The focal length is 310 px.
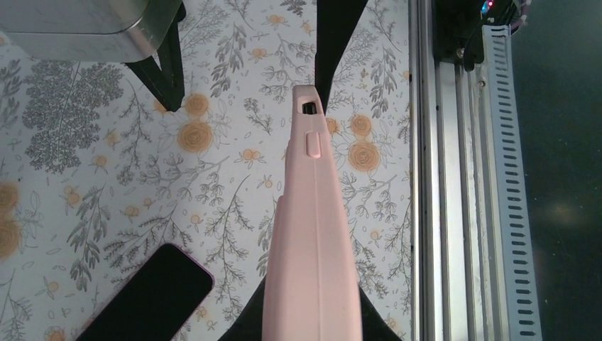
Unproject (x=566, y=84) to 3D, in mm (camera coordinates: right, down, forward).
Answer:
(381, -123, 439)

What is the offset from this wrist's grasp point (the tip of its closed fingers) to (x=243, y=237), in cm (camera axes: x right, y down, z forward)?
(-6.6, 4.0, 24.2)

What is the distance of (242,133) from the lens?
1.204 ft

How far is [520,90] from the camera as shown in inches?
16.86

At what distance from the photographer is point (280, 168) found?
0.362 m

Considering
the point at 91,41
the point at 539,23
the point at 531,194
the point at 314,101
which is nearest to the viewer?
the point at 91,41

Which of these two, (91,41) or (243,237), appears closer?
(91,41)

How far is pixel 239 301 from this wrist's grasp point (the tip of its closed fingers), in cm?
2.2

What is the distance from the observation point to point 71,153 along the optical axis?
0.337 meters

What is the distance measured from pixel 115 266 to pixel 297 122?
1.006 ft

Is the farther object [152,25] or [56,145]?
[56,145]

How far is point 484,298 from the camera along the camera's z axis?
1.141ft

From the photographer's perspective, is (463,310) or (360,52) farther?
(360,52)

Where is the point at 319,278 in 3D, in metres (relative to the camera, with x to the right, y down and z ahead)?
(0.003, 0.022, 0.061)

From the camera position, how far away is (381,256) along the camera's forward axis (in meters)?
0.351

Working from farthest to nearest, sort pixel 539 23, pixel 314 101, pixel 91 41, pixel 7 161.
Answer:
pixel 539 23 > pixel 7 161 > pixel 314 101 > pixel 91 41

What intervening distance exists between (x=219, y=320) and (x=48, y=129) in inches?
15.34

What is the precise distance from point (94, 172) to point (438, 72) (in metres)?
0.448

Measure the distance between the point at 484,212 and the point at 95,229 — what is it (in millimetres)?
446

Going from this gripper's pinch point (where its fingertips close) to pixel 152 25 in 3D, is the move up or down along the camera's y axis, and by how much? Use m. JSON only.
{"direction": "up", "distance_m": 0.072}

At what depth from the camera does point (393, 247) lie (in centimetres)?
35.6

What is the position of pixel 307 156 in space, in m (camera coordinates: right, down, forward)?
(0.002, -0.004, 0.088)

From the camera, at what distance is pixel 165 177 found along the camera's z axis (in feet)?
1.126

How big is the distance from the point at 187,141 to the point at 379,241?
25.1cm

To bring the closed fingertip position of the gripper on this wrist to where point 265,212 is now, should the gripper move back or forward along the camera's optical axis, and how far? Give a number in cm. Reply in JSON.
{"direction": "forward", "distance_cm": 25.2}

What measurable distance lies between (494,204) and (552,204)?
0.266 ft

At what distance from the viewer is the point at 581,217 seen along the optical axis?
0.388 metres
